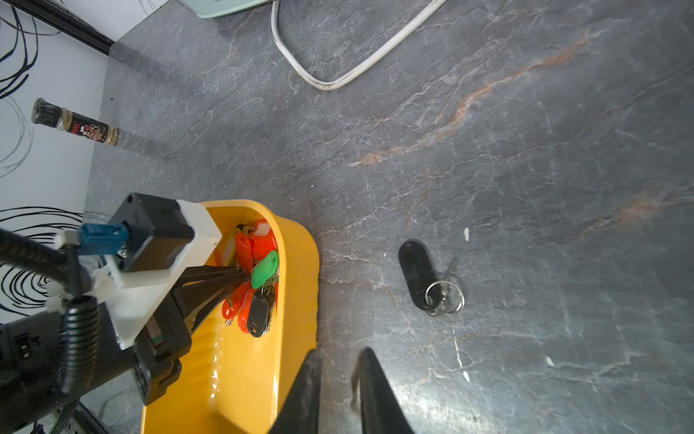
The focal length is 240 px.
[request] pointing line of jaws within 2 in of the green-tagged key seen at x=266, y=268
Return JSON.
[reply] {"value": false}
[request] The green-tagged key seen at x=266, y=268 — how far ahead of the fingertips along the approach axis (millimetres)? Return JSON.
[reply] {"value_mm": 126}
